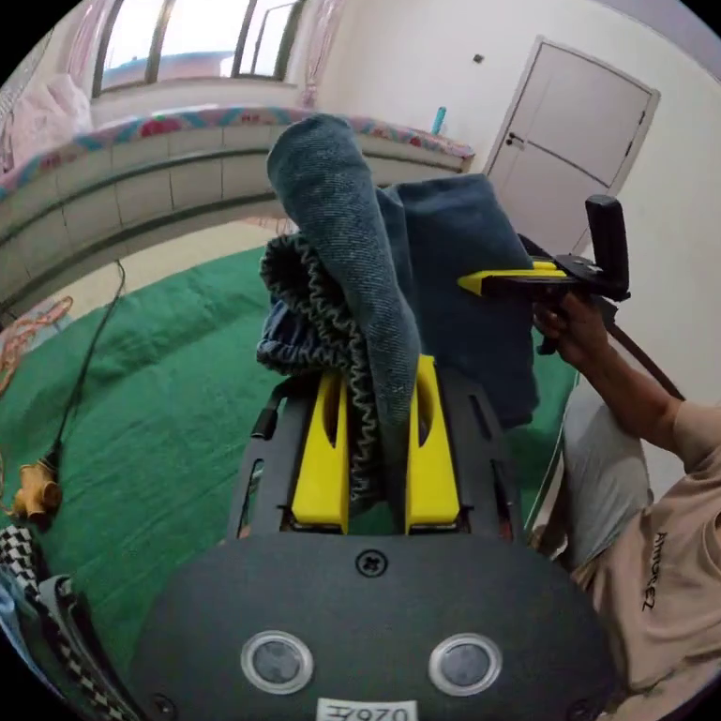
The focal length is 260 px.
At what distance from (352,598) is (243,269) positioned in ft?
2.021

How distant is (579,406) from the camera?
17.07 inches

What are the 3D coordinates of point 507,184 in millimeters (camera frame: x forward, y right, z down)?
(1955, 1380, -1703)

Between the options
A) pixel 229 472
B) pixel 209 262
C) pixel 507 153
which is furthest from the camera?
pixel 507 153

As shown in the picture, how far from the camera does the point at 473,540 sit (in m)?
0.048

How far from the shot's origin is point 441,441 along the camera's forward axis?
80 mm

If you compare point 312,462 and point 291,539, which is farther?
point 312,462

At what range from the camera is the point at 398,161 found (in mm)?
1588

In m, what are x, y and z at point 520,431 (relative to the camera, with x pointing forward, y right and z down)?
(0.424, 0.296, 0.133)

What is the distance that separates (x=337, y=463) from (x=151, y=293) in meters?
0.589

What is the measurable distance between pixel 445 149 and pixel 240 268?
7.469 feet

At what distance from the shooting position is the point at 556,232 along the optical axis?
6.192ft

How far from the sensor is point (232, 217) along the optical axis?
42.93 inches

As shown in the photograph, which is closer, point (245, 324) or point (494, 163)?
point (245, 324)

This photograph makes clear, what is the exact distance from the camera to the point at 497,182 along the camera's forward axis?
200.2 cm

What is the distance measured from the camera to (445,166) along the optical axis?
6.503ft

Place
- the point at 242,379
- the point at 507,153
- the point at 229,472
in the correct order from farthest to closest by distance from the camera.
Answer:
the point at 507,153 > the point at 242,379 > the point at 229,472

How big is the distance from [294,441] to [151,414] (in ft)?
1.223

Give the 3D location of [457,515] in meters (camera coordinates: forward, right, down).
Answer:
(0.061, 0.025, 0.042)

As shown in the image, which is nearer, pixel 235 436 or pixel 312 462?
pixel 312 462

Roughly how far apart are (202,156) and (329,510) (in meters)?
1.297

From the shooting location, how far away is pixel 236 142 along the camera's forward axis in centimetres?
83.5

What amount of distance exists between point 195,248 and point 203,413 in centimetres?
49.7
